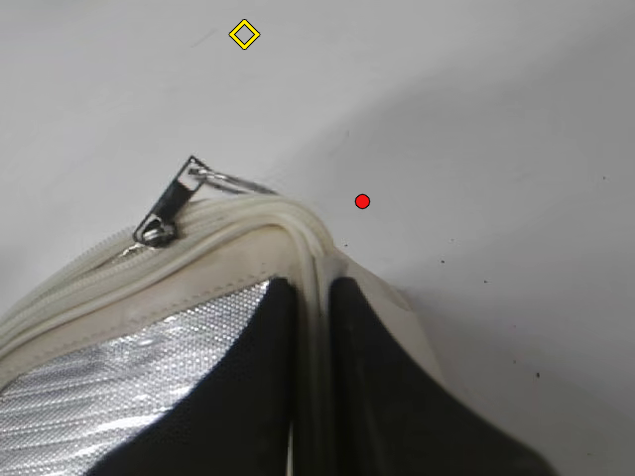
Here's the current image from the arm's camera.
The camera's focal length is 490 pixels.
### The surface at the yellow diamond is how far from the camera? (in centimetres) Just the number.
28.1

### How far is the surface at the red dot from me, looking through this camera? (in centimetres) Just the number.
21.9

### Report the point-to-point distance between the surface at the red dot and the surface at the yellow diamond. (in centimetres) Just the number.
13.2

